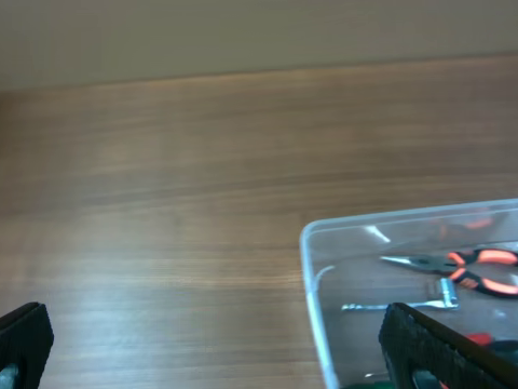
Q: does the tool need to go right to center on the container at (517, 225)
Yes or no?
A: yes
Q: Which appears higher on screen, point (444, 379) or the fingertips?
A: the fingertips
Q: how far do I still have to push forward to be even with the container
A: about 0.261 meters
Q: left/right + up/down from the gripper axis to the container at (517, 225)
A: 0.331 meters right / 0.127 meters down
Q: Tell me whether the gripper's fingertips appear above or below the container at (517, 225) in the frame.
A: below
